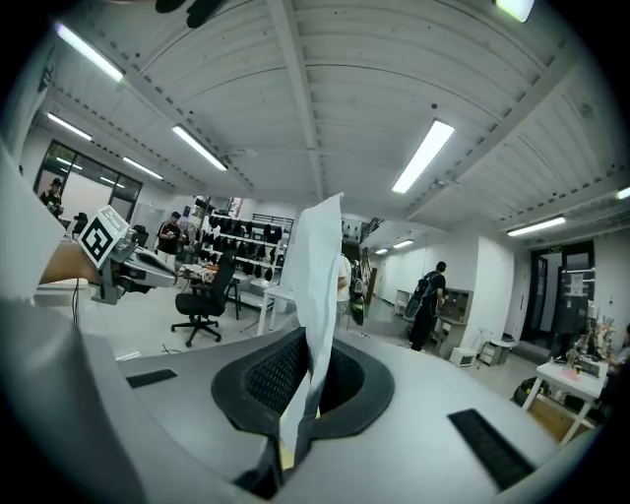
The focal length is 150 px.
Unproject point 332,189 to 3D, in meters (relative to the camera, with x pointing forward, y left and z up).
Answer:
(3.065, -0.418, 1.394)

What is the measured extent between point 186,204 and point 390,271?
8.474 meters

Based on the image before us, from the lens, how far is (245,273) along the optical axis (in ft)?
9.646

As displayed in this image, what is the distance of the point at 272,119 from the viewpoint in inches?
58.77

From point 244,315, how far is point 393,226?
4490 millimetres

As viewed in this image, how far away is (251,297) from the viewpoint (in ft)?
10.033

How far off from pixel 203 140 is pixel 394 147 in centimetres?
301.9

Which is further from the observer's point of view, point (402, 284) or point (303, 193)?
point (402, 284)

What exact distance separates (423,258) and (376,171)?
10.195 feet

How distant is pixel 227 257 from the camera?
1.729 meters

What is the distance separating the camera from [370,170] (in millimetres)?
2156

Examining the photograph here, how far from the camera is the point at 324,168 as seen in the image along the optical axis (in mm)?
2412

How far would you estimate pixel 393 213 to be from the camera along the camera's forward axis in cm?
311.0

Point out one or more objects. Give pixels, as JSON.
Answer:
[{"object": "sheet", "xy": [318, 276]}]

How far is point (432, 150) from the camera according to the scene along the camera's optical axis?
0.989 metres

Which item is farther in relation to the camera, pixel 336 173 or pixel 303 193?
pixel 303 193

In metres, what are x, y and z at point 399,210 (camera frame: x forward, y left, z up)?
(3.083, -1.995, 1.003)
